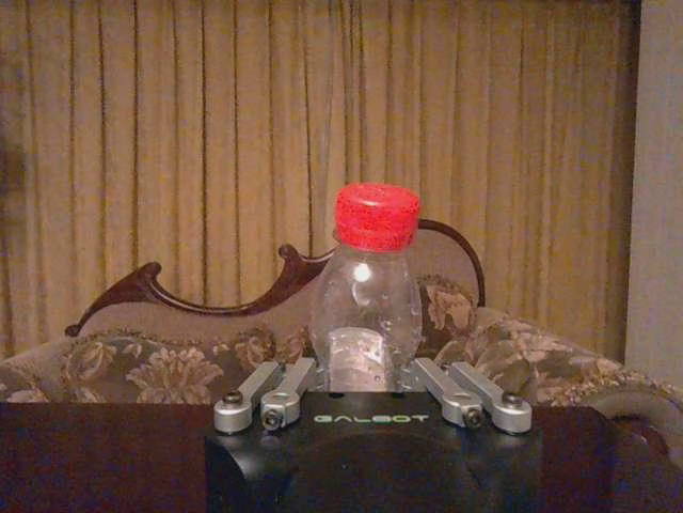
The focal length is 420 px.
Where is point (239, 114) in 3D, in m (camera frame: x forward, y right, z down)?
(2.173, -0.505, -0.752)

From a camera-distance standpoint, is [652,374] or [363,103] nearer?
[652,374]

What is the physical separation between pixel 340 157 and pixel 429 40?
30.76 inches

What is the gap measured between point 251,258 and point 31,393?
1175 millimetres

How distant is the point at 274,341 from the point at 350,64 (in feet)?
4.91

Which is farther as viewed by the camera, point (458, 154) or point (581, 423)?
point (458, 154)

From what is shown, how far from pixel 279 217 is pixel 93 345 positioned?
108.3cm

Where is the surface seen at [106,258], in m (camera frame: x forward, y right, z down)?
(2.223, -1.234, -0.004)

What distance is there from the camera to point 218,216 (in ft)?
7.25

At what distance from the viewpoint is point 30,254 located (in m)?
2.19

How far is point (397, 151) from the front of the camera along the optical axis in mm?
2211

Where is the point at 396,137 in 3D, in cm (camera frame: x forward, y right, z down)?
(220.7, 31.8, -64.4)

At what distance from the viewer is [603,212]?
2248mm

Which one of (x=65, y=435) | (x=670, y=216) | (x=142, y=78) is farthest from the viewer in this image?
(x=142, y=78)

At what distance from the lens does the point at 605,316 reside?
7.493 feet

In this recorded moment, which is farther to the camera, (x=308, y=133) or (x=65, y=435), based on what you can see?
(x=308, y=133)

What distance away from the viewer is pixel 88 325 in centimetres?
165.3

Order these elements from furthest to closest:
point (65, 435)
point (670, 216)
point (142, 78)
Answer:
point (142, 78) → point (670, 216) → point (65, 435)

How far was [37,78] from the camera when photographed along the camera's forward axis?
2.14 meters

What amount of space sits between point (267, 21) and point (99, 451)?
2.24m

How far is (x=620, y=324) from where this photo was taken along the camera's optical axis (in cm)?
227.8

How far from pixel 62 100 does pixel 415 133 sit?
6.067ft

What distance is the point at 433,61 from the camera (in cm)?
219.4
